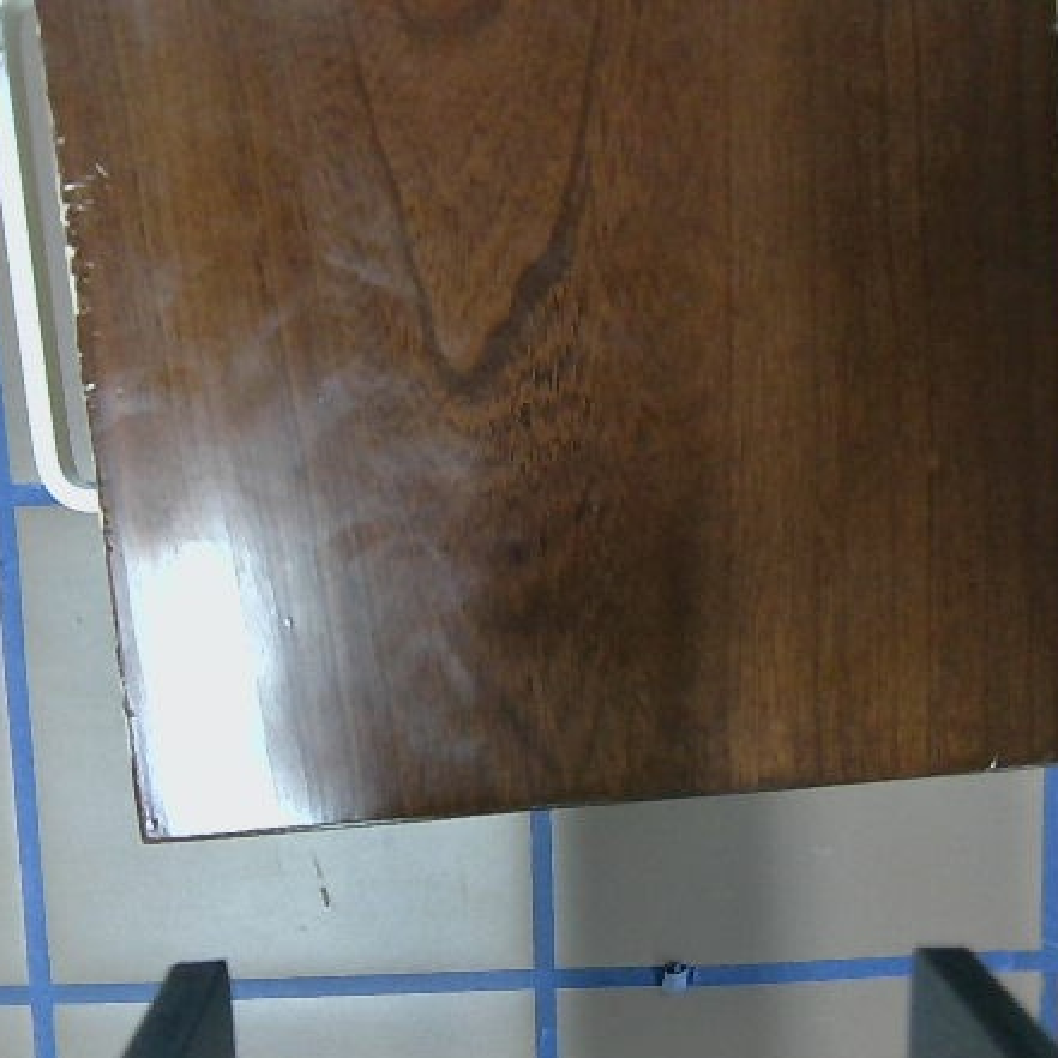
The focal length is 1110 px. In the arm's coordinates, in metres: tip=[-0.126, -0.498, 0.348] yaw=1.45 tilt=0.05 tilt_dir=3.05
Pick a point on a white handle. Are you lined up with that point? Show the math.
White handle: pixel (27, 286)
Where the gripper would land: (528, 759)
Error right in the picture ≈ -0.150 m
Error up in the picture ≈ 0.139 m
Picture right, in the arm's axes = (cos(yaw), sin(yaw)) = (cos(1.45), sin(1.45)) = (0.121, 0.993)
Picture up, in the arm's axes = (-sin(yaw), cos(yaw)) = (-0.993, 0.121)
Move = error right × picture right + error up × picture up = -0.150 × (0.121, 0.993) + 0.139 × (-0.993, 0.121) = (-0.156, -0.132) m
New position = tip + move = (-0.126, -0.498) + (-0.156, -0.132) = (-0.282, -0.630) m
Distance to move = √((-0.156)² + (-0.132)²) = 0.204 m
Lined up (within 0.02 m)? 0.204 ≥ 0.02, so no
